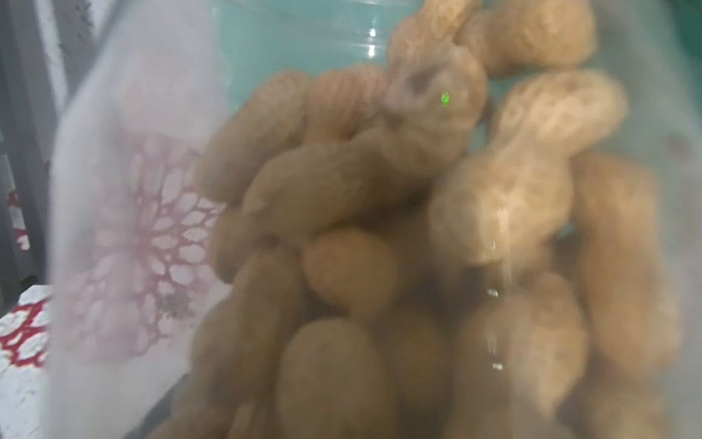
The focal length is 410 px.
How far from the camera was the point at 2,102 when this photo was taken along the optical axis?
23.5 centimetres

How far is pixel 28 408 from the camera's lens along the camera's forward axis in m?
0.349

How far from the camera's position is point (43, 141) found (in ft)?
1.007

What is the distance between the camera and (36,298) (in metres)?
0.323

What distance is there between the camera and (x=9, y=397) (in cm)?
33.8

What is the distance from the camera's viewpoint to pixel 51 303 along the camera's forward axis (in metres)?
0.294

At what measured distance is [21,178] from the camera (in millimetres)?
254

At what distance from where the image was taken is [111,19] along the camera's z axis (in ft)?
0.974

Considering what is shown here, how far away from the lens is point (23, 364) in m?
0.335
